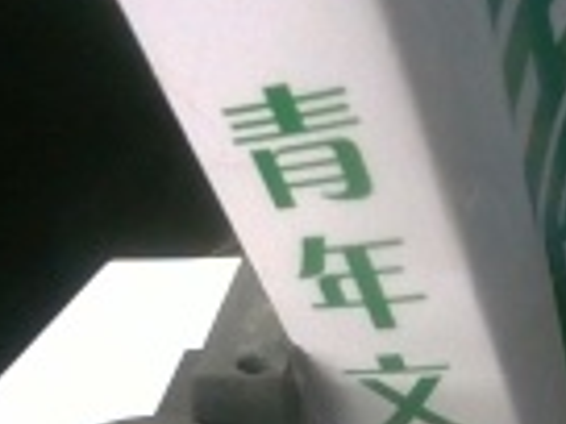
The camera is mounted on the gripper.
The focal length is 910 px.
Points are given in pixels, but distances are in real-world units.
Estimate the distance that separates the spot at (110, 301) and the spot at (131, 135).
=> 1.05 metres
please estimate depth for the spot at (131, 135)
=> 1.67 metres
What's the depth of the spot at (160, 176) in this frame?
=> 1.72 metres
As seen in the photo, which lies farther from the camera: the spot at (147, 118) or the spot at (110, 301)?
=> the spot at (147, 118)
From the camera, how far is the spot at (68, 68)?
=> 1.59 metres
